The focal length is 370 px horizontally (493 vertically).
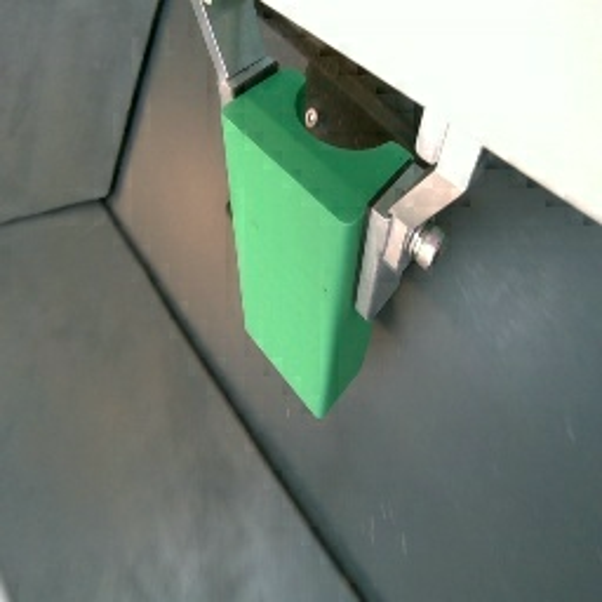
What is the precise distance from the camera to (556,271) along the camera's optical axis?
199 mm

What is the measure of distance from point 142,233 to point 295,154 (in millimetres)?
317

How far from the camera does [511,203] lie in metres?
0.208

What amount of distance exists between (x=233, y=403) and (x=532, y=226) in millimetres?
255

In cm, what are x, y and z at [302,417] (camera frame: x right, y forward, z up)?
(0.7, 30.0, -7.1)

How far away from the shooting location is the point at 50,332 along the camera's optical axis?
1.189 ft

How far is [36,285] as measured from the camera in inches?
15.03

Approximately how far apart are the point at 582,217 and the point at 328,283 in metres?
0.157

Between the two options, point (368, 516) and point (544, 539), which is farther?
point (368, 516)

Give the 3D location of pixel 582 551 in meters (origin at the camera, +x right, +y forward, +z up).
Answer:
(0.162, 0.205, -0.106)

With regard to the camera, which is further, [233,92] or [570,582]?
[570,582]

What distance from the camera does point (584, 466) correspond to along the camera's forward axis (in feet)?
0.659

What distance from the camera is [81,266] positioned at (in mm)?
388

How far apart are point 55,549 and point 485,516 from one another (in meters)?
0.327

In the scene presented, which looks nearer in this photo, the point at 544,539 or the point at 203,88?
the point at 544,539

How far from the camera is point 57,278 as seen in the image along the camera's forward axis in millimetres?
384

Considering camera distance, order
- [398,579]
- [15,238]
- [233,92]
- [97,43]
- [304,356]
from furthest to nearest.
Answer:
1. [15,238]
2. [97,43]
3. [398,579]
4. [304,356]
5. [233,92]

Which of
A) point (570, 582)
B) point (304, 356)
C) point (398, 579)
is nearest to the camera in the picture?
point (304, 356)

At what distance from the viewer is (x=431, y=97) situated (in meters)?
0.072

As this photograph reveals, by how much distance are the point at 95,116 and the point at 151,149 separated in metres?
0.064

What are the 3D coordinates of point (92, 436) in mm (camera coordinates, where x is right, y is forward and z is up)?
(-180, 326, -91)

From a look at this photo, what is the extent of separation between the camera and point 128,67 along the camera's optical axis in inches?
13.93

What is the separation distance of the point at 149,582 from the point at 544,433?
0.290 meters
